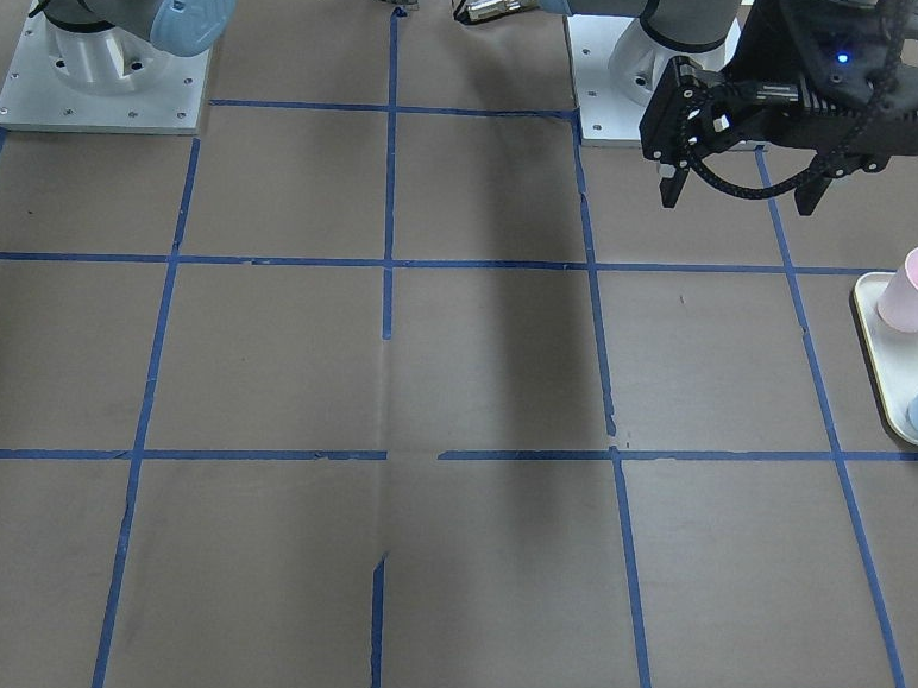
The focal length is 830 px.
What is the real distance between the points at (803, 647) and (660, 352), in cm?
32.8
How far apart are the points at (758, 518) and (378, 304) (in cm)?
46.2
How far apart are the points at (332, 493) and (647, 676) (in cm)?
34.3
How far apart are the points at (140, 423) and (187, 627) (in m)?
0.22
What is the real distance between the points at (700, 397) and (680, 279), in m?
0.15
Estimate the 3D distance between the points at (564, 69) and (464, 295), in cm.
40.0
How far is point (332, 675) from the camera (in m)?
0.74
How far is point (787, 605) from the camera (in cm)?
79.7
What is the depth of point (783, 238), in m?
1.02
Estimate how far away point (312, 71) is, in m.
1.11
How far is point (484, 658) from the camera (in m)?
0.76
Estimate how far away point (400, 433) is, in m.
0.86
